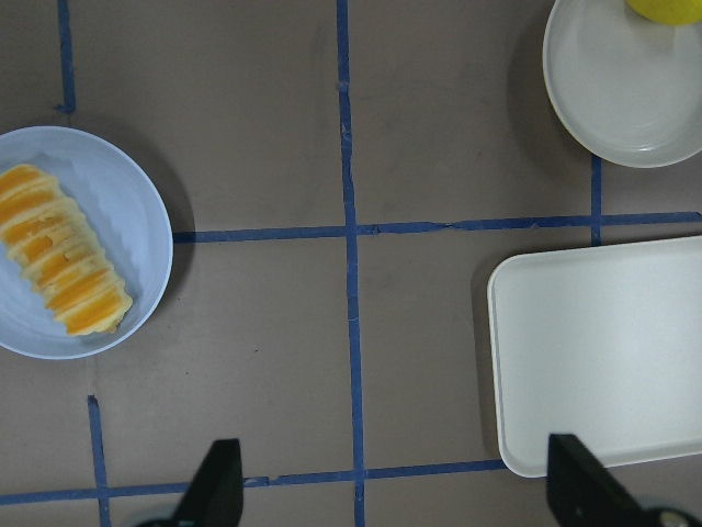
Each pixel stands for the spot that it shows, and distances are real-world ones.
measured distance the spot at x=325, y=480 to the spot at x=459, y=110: 381 mm
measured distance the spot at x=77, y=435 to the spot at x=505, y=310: 427 mm
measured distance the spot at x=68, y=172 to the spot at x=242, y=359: 230 mm
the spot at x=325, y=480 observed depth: 501 mm
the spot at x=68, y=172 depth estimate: 452 mm
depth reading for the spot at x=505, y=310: 495 mm
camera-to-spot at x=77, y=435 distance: 479 mm
